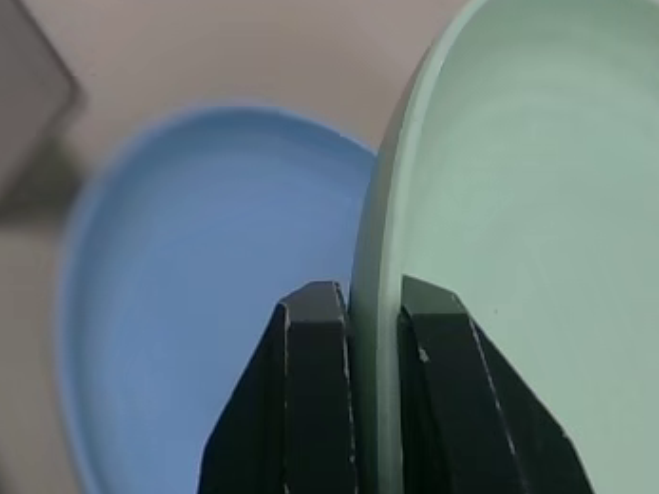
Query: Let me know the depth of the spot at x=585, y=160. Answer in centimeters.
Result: Approximately 16.8 cm
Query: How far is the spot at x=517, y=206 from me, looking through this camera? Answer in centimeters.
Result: Approximately 15.0 cm
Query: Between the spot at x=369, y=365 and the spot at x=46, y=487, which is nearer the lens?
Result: The spot at x=369, y=365
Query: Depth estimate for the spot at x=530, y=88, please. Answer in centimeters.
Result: Approximately 15.7 cm
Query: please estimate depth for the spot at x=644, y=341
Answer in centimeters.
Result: Approximately 16.6 cm
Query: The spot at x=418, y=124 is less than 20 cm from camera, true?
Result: Yes
